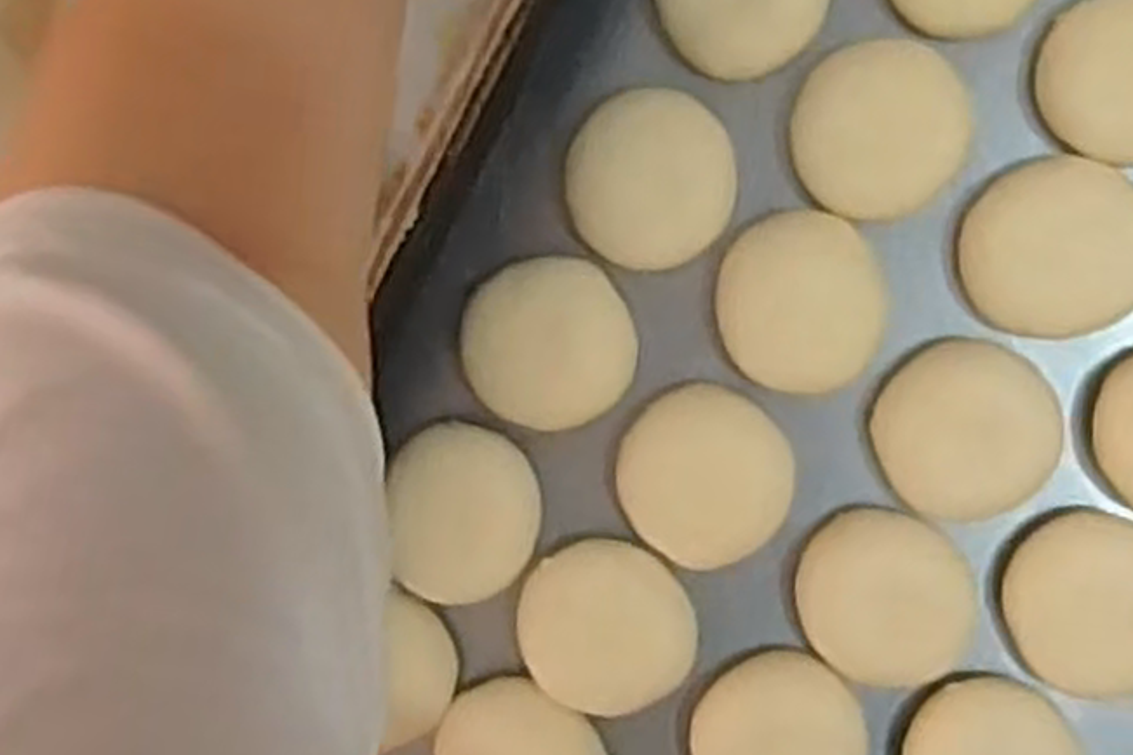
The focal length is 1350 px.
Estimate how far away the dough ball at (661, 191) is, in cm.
51.5
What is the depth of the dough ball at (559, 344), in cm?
51.8
